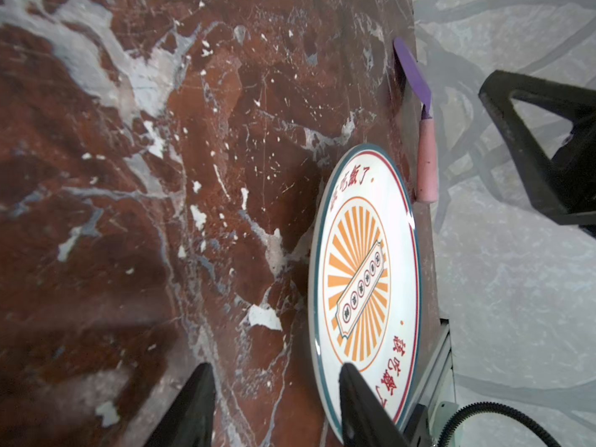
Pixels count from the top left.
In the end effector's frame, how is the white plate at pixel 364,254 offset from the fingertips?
Right 7.1 centimetres, then down 3.9 centimetres, then forward 13.2 centimetres.
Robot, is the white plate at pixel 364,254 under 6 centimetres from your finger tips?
No.
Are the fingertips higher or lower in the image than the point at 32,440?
Higher.
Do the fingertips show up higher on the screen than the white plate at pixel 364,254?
No.
